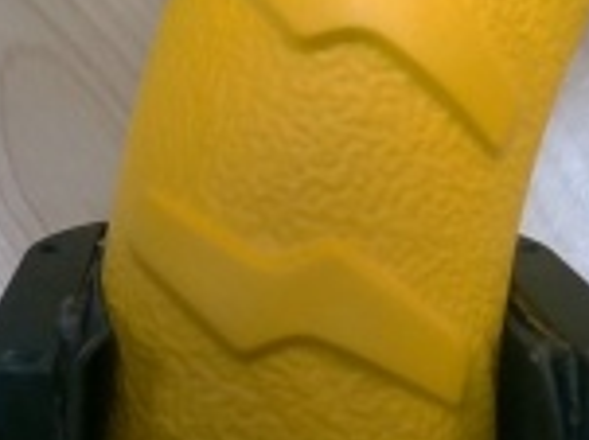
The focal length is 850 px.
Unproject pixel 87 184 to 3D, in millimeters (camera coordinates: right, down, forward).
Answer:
(-40, -7, 162)

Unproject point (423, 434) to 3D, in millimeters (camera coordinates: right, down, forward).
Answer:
(10, 18, 71)

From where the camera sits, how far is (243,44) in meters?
0.068

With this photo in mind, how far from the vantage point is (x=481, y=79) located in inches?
2.69

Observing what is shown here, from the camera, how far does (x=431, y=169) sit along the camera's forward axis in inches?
2.68

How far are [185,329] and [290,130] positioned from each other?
0.062 feet

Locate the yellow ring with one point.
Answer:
(302,340)

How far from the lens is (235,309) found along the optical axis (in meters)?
0.069

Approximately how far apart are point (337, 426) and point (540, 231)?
0.089 meters

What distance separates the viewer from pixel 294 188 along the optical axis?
67mm

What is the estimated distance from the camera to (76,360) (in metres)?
0.072

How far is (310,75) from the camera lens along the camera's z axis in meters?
0.066

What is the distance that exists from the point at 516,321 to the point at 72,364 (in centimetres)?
4.1

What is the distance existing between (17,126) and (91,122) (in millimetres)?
16

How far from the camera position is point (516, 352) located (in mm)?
77
